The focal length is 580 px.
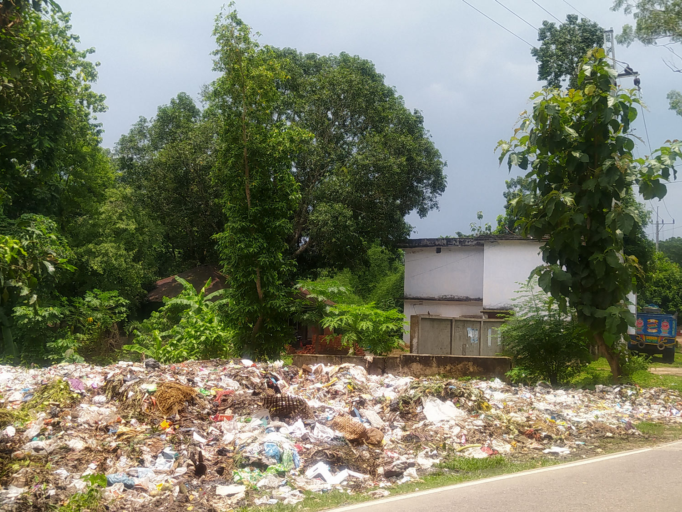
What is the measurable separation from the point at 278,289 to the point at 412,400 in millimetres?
8288

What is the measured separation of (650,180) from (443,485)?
858 cm

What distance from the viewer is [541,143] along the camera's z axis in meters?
12.8

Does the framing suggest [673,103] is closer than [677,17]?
No

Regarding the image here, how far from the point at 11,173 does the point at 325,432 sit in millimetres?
17658

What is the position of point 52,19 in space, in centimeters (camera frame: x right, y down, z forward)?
(-1294, -1059, 2677)

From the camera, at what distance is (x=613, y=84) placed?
1230 cm

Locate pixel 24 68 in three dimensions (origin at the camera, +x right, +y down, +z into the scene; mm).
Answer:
(-3383, -2003, 6406)

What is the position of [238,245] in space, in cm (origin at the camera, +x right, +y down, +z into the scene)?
(-298, -32, 1712)

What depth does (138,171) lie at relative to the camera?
3093 centimetres

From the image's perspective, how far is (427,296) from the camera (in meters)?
28.7

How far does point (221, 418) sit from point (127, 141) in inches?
1114

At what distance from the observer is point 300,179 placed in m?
26.3

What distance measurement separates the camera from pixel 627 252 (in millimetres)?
30004

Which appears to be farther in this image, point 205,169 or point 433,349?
point 205,169

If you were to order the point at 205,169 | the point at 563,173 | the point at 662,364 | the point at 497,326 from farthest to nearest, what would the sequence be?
the point at 205,169
the point at 662,364
the point at 497,326
the point at 563,173

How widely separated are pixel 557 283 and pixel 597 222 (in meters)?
1.59

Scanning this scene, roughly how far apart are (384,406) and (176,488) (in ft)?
14.3

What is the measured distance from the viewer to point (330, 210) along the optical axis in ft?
78.8

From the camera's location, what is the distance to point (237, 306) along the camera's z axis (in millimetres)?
17452

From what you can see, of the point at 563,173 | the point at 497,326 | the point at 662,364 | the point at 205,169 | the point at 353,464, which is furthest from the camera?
the point at 205,169

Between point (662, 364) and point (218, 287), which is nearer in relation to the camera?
point (662, 364)

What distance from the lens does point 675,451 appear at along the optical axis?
7995 millimetres
